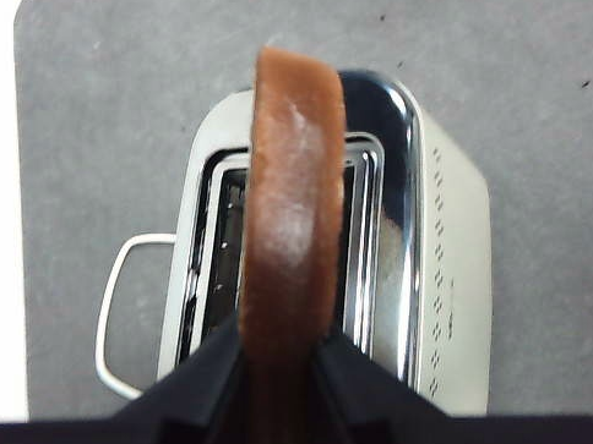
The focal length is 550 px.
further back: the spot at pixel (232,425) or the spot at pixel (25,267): The spot at pixel (25,267).
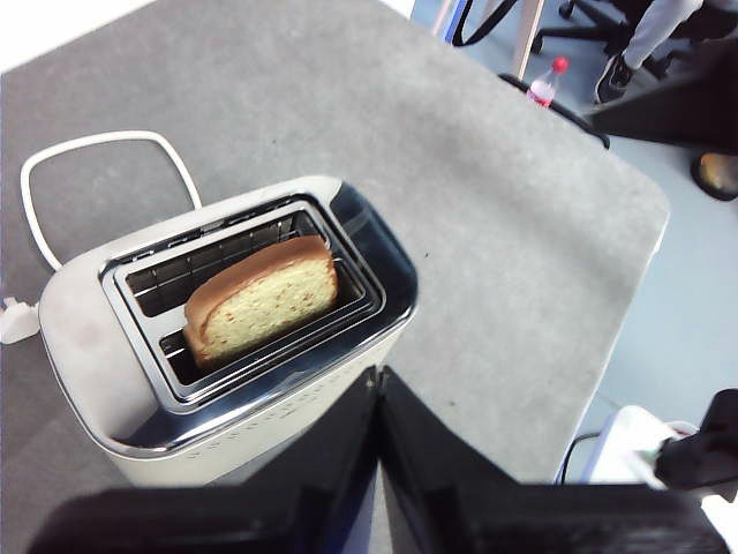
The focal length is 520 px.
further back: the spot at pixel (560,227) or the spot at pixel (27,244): The spot at pixel (560,227).
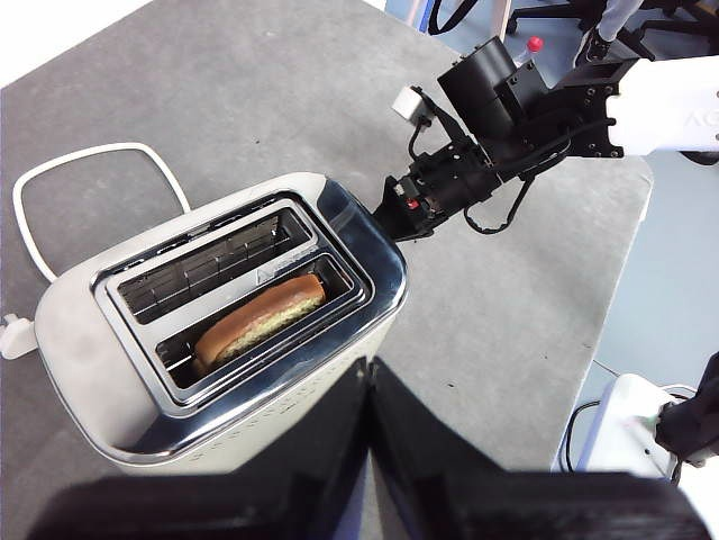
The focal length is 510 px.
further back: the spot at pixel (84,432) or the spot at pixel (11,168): The spot at pixel (11,168).
